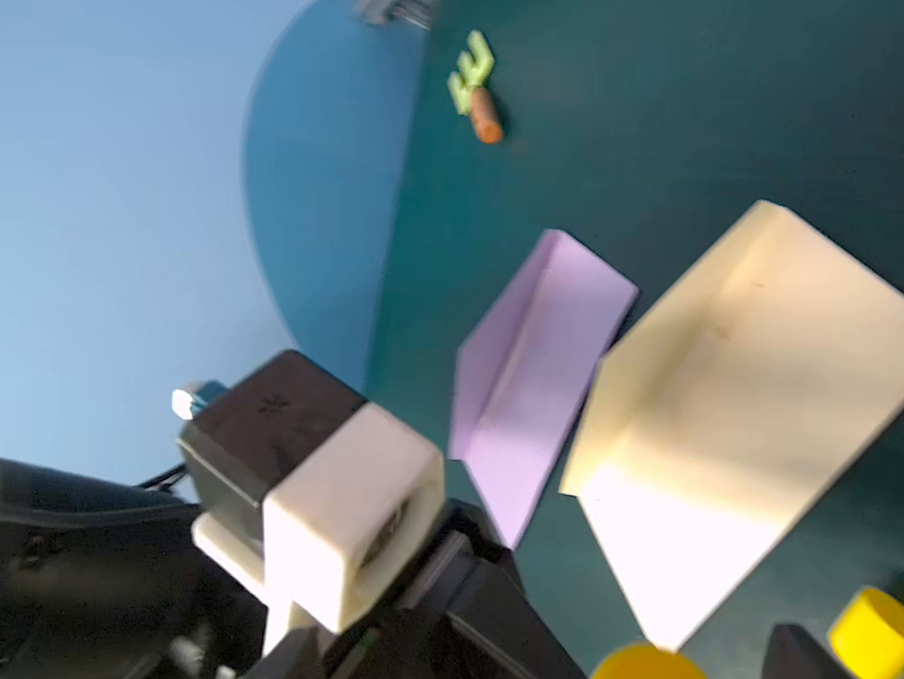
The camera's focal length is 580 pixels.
Input: Which way should the wrist camera pan, right or left, to push the loose yellow cap at 877,650 out of the image soonest?
Output: left
Input: Rotate the picture 90 degrees clockwise: which edge, bottom or top, is the cream envelope now closer to?
Output: bottom
Input: Suppose the cream envelope gets flicked horizontally so it crosses the whole picture before leaving. Does it go left or right?
Output: left
